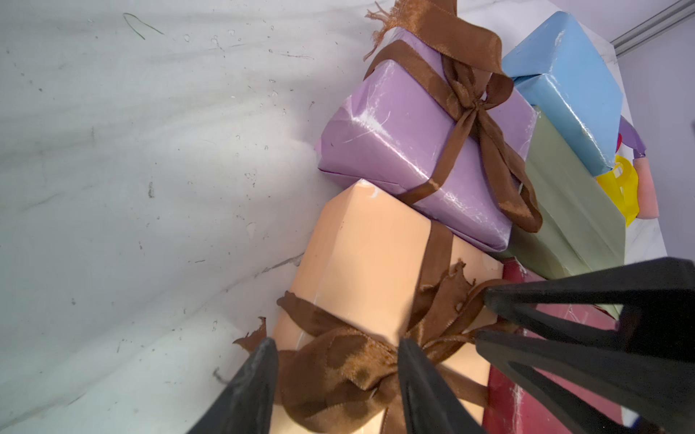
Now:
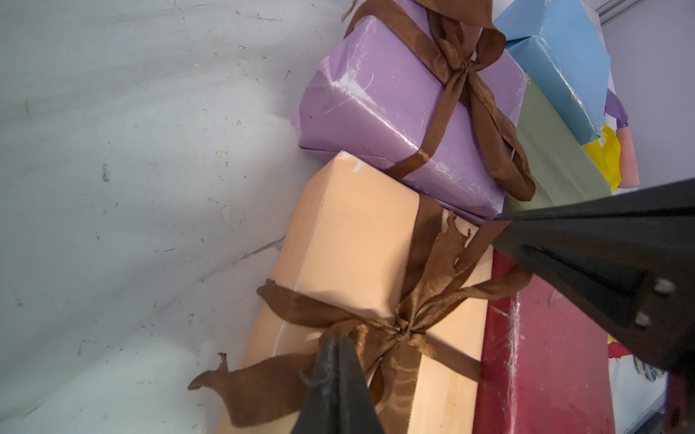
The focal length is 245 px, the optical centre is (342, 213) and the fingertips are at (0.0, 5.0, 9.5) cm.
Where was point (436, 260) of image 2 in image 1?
[442, 300]
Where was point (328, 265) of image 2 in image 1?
[344, 283]
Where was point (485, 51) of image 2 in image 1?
[494, 92]
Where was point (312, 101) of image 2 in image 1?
[333, 132]
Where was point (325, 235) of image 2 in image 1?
[343, 256]
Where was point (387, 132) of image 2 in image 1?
[400, 162]
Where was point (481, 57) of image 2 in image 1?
[491, 97]
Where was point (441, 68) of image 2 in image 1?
[453, 106]
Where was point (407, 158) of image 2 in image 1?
[417, 186]
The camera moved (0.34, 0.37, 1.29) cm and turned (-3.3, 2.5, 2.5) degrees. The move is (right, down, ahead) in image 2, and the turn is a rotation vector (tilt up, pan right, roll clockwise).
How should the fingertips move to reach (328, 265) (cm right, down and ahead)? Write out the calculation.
Same point in image 1: (344, 283)
Lens distortion: small
Corrected for the turn = (344, 283) rotated by (3.3, -2.5, -2.5) degrees = (336, 268)
Disparity in x = 336 − 328 = 8 px, too small to triangulate
Depth ≈ 11.7 cm
Right of the camera ≈ -0.7 cm
Down from the camera ≈ 2.3 cm
From the fingertips = (right, down, depth) − fingertips = (-0.7, 2.3, 11.7) − (0.0, 5.0, 9.5) = (-0.7, -2.7, 2.2) cm
Between the fingers? no
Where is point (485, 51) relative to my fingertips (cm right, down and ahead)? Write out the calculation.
Same point in image 1: (494, 92)
Lens distortion: small, but non-square pixels can throw off triangulation
Depth ≈ 15.6 cm
Right of the camera ≈ 9.2 cm
Down from the camera ≈ -9.7 cm
From the fingertips = (right, down, depth) − fingertips = (9.2, -9.7, 15.6) − (0.0, 5.0, 9.5) = (9.2, -14.7, 6.1) cm
Between the fingers? no
